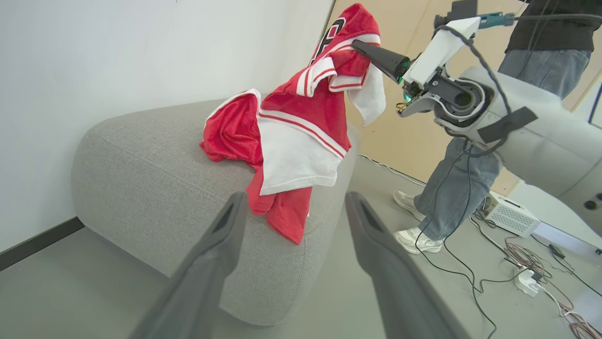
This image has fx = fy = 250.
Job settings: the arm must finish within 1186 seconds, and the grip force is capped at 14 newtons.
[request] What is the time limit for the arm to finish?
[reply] The arm must finish within 1186 seconds.
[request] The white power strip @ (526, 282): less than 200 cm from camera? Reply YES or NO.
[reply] YES
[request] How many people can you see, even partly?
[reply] Just one.
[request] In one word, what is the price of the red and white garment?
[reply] Unknown
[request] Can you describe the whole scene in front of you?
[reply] A robot arm on the right is holding up part of a red and white garment, while the rest hangs over a grey padded seat against a pale wall. Behind the arm, someone in jeans stands on a grey floor with cables running across it.
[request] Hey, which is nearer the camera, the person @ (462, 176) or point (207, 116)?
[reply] point (207, 116)
